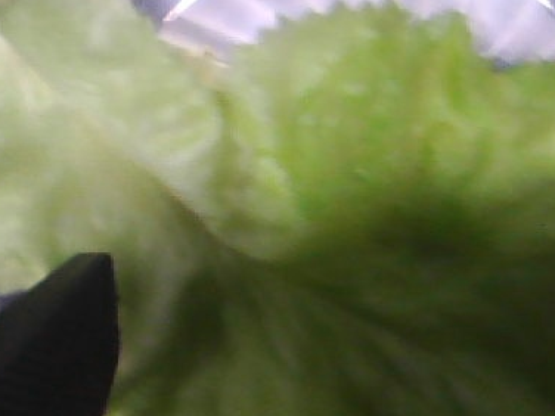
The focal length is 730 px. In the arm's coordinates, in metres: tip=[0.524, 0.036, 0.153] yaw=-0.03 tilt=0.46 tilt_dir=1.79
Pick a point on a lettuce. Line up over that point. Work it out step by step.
Lettuce: pixel (344, 211)
Where the gripper would land: (344, 287)
Gap right in the image ≈ 0.000 m
Gap up in the image ≈ 0.014 m
Image right, in the arm's axes = (cos(yaw), sin(yaw)) = (cos(-0.03), sin(-0.03)) = (1.000, -0.030)
Image up, in the arm's axes = (-sin(yaw), cos(yaw)) = (0.030, 1.000)
Move = gap right * image right + gap up * image up = 0.000 * (1.000, -0.030) + 0.014 * (0.030, 1.000) = (0.000, 0.014) m
Goal = tip + move = (0.524, 0.036) + (0.000, 0.014) = (0.524, 0.050) m
Length of the move = sqrt(0.000^2 + 0.014^2) = 0.014 m
Already lined up (within 0.02 m)? 0.014 < 0.02, so yes
